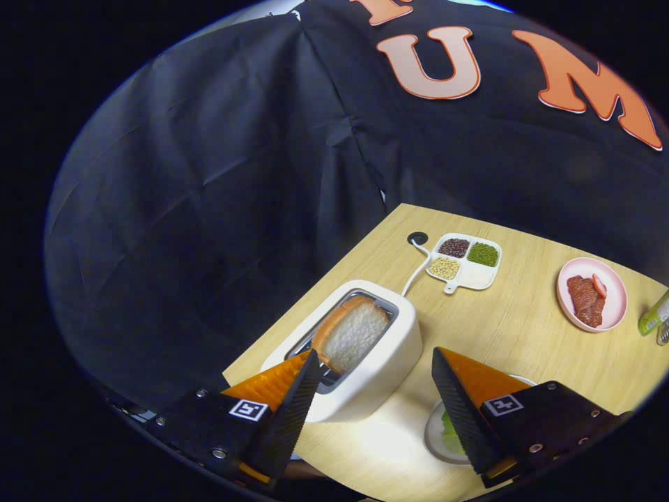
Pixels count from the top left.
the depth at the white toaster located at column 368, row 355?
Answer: 21.3cm
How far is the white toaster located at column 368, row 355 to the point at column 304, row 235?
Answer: 76.0cm
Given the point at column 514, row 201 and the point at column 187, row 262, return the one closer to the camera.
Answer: the point at column 514, row 201
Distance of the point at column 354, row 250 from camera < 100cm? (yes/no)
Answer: yes
